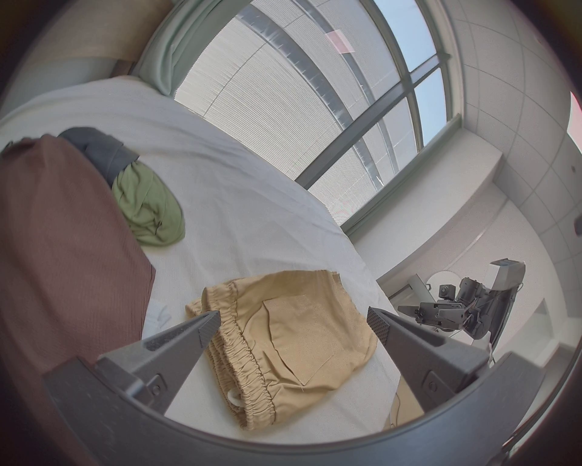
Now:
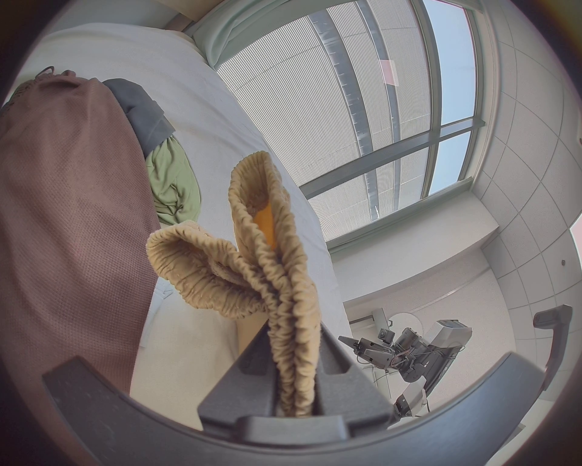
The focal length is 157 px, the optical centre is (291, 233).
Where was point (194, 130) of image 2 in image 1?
[163, 153]
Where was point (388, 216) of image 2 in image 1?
[392, 181]
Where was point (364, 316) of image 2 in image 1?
[402, 288]
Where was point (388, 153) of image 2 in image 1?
[369, 118]
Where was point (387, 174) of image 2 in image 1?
[376, 140]
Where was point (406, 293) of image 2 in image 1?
[435, 252]
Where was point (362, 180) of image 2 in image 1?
[354, 154]
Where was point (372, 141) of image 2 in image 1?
[350, 113]
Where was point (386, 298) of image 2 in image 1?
[417, 263]
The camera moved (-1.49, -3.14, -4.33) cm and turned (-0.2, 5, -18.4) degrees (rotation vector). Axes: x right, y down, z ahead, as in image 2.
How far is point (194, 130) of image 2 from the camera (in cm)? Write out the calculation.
Match in image 1: (163, 153)
Lens distortion: too large to triangulate
Estimated depth ≈ 29.7 cm
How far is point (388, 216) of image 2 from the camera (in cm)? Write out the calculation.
Match in image 1: (392, 181)
Lens distortion: too large to triangulate
Estimated depth ≈ 193.8 cm
